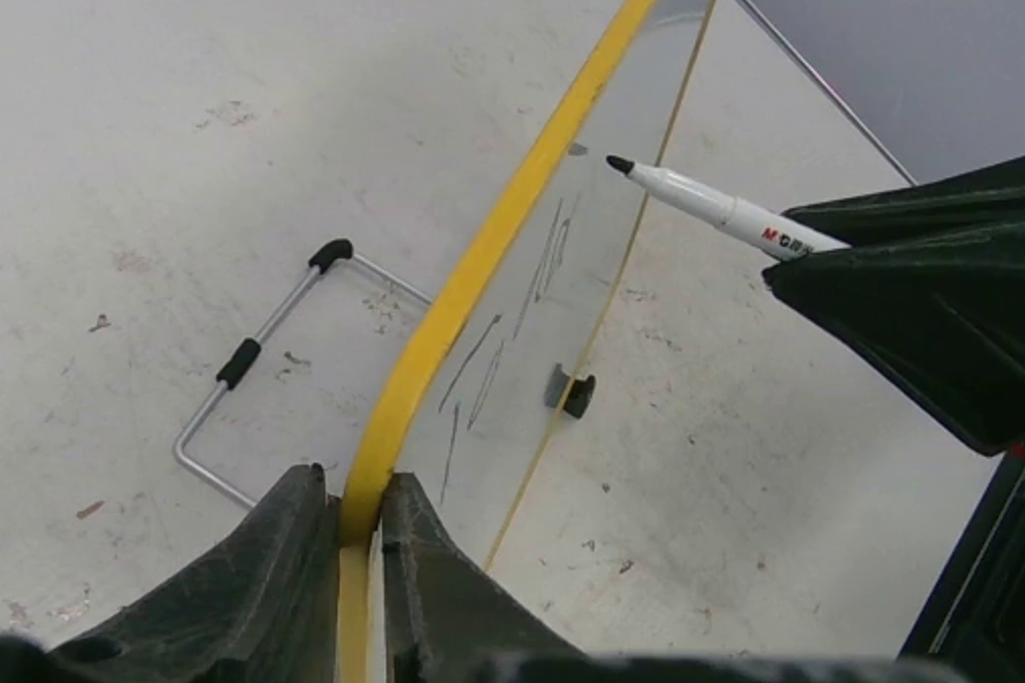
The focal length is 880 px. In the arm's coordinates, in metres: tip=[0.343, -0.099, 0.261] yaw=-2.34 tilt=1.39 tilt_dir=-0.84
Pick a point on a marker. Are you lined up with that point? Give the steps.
Marker: pixel (763, 227)
Going straight down, the gripper lands at: (355, 487)
Gap right in the picture ≈ 0.113 m
Gap up in the picture ≈ 0.093 m
Picture right, in the arm's axes = (cos(yaw), sin(yaw)) = (cos(-2.34), sin(-2.34)) = (-0.696, -0.718)
Picture up, in the arm's axes = (-sin(yaw), cos(yaw)) = (0.718, -0.696)
Move = gap right × picture right + gap up × picture up = 0.113 × (-0.696, -0.718) + 0.093 × (0.718, -0.696) = (-0.012, -0.146) m
Target = tip + move = (0.343, -0.099) + (-0.012, -0.146) = (0.331, -0.245) m
Length of the move = √((-0.012)² + (-0.146)²) = 0.146 m
Lined up (within 0.02 m)? 0.146 ≥ 0.02, so no
